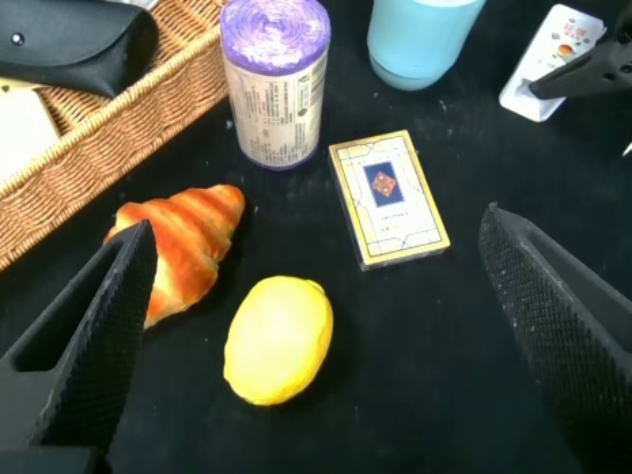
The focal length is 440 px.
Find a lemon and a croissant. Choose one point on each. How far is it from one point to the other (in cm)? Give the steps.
Lemon: pixel (280, 333), depth ≈ 24.7 cm
Croissant: pixel (196, 217), depth ≈ 29.3 cm
Gap in the image plane ≈ 8.8 cm
Depth gap = 29.3 - 24.7 = 4.6 cm
Total distance = √(gap in the image plane² + depth gap²) = √(8.8² + 4.6²) = 9.9 cm
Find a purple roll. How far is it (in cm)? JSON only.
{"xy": [273, 29], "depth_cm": 24.4}
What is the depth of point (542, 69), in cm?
32.5
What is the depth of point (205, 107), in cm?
36.4
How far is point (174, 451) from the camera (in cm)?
27.4
